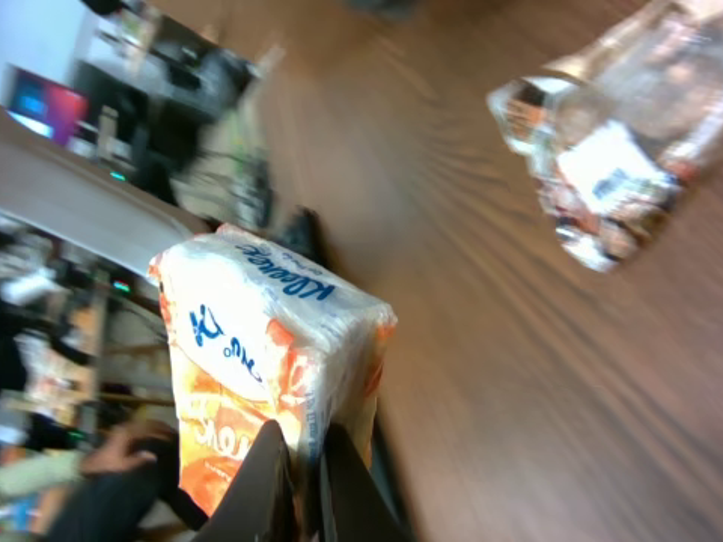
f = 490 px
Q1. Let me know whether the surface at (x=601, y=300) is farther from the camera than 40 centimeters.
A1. no

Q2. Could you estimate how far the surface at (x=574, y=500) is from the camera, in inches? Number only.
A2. 11.7

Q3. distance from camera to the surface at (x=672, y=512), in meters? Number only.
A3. 0.261

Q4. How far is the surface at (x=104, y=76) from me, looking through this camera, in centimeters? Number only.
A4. 298.7

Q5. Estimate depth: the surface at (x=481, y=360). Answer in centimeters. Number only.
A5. 37.2

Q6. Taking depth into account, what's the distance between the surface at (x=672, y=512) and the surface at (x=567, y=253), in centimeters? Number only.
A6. 15.8

